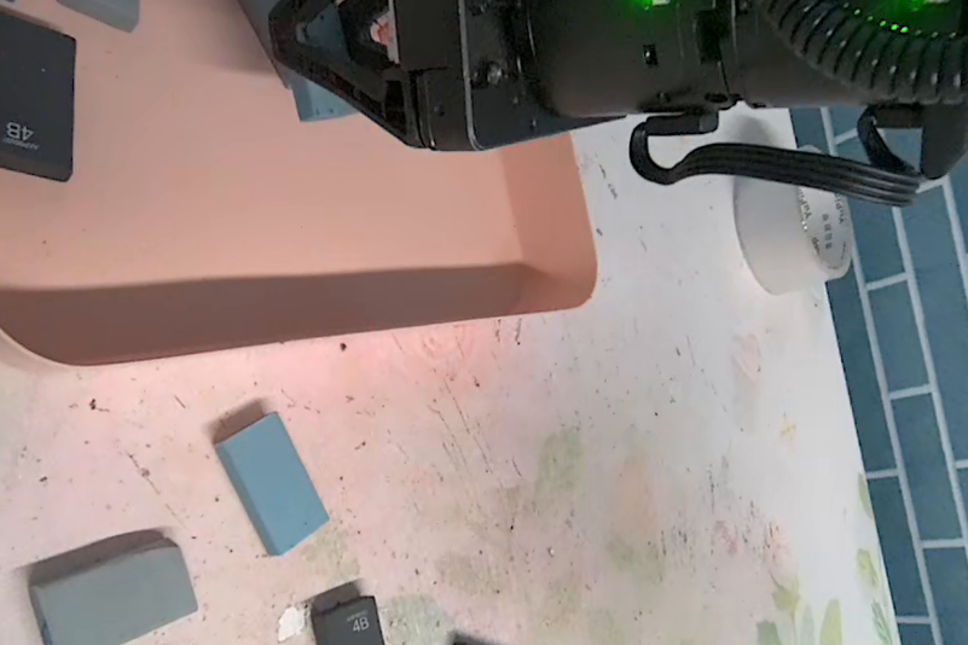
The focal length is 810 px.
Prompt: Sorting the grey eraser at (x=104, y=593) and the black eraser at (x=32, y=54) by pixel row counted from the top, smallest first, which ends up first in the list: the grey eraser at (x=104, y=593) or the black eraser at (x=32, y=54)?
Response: The black eraser.

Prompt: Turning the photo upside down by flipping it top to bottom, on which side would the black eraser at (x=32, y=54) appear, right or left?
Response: Left.

